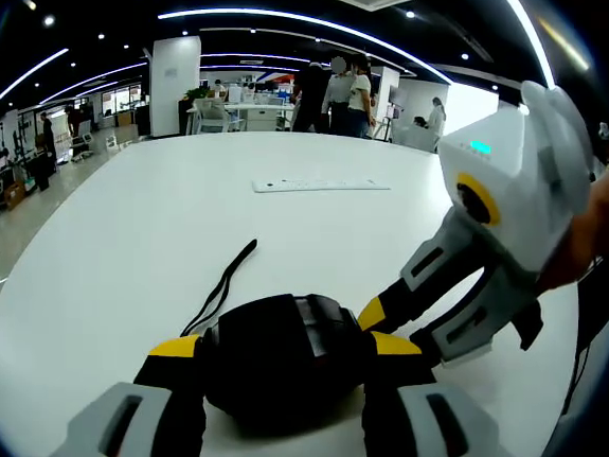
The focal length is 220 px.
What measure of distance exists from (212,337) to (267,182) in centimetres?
33.9

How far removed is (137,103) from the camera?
3717 millimetres

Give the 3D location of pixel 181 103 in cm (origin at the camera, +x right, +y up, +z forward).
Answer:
(-269.4, 283.4, 388.3)

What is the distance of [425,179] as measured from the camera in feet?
1.991

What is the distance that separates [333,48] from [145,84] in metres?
5.029

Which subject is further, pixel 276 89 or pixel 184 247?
pixel 276 89

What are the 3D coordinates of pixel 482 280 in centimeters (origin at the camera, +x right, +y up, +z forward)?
(10.3, -2.9, 9.6)

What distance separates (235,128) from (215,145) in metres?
2.341

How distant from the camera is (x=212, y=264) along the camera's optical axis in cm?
21.3

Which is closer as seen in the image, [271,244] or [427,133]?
[271,244]

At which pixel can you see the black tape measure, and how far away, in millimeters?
[282, 365], 70 millimeters

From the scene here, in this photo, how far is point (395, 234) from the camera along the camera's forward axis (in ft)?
1.013

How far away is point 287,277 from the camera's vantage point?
0.703 ft

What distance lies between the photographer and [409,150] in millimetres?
1095

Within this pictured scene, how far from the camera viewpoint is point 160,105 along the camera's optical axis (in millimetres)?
3805

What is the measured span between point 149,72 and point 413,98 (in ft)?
23.613

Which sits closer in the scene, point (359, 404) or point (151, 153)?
point (359, 404)

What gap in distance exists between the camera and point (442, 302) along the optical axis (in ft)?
0.671
